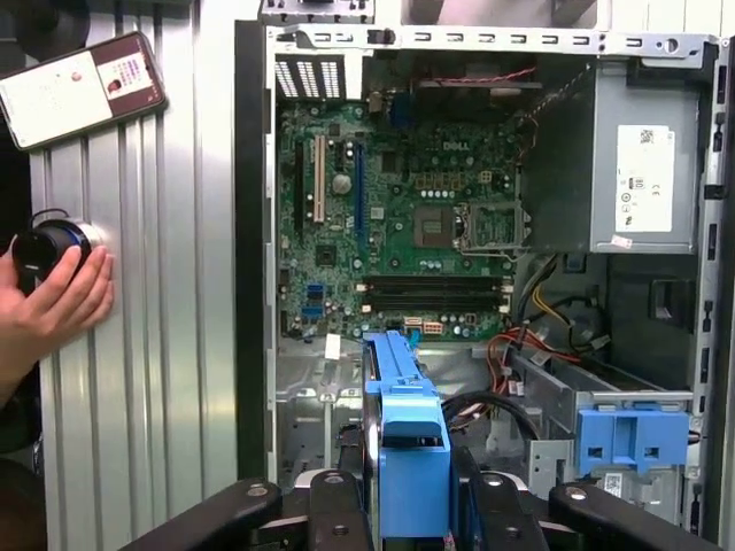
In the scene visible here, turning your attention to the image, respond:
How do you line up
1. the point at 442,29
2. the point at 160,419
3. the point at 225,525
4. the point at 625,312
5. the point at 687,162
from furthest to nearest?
the point at 160,419, the point at 625,312, the point at 687,162, the point at 442,29, the point at 225,525

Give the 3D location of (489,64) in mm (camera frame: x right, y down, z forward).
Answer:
(87, -154, 322)

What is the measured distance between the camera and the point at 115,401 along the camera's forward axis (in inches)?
19.30

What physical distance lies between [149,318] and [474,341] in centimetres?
35.2

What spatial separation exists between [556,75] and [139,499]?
58.6 centimetres

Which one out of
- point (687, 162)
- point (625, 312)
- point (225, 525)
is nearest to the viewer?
point (225, 525)

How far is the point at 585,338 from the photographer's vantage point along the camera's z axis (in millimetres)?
485

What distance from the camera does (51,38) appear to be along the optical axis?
18.11 inches

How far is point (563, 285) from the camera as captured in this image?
491mm

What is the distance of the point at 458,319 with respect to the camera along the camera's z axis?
47.3 centimetres

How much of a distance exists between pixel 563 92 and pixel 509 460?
0.368 meters

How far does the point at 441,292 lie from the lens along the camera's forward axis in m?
0.474

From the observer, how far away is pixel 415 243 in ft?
1.546

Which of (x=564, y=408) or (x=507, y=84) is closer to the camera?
(x=507, y=84)

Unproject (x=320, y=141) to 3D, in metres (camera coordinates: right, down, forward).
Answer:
(-0.046, -0.139, 0.451)

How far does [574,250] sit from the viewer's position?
361 millimetres

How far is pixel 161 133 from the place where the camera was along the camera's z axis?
1.577ft

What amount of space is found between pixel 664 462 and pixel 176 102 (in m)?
0.549

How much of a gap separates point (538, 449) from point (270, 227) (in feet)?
0.846

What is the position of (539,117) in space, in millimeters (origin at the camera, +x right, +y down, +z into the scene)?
(163, -156, 430)

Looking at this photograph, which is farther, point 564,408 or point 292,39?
point 564,408

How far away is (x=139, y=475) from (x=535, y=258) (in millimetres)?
494

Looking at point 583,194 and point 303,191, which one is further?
point 303,191
